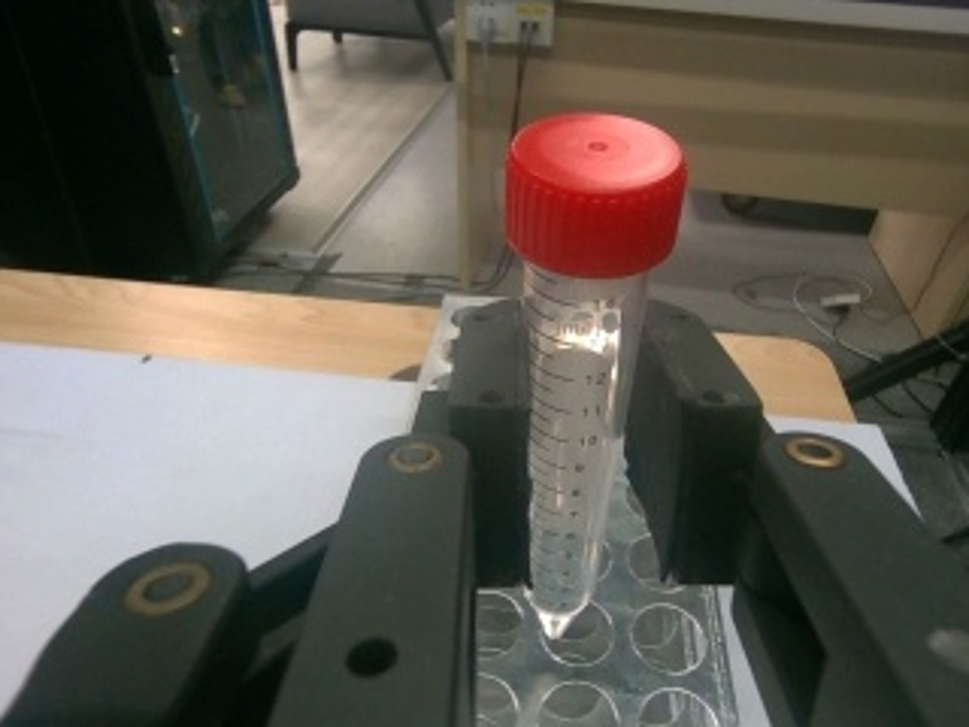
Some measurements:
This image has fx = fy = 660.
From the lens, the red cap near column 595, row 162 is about 7 cm away.
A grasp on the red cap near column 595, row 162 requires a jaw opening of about 2 cm.
